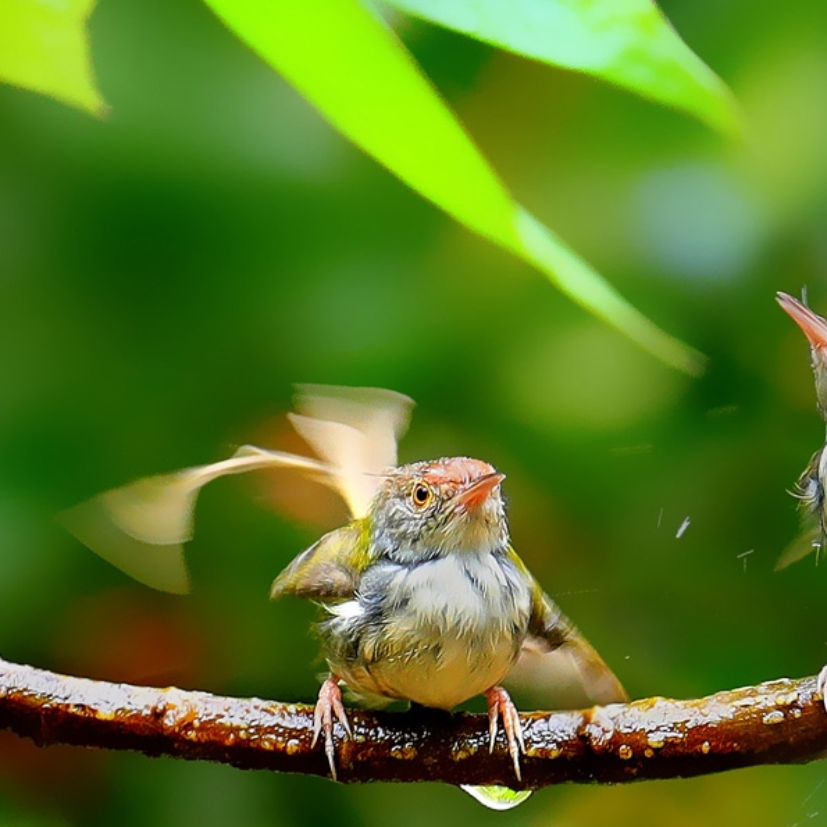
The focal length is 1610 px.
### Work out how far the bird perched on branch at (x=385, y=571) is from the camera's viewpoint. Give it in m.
0.302 m.

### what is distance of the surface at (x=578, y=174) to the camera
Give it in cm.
35.9 cm.

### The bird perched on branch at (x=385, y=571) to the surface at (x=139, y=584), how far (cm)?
8.5 cm.

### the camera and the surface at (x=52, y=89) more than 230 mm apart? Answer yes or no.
Yes.

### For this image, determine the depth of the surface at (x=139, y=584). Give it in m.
0.358 m.

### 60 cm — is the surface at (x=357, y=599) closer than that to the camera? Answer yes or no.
Yes.

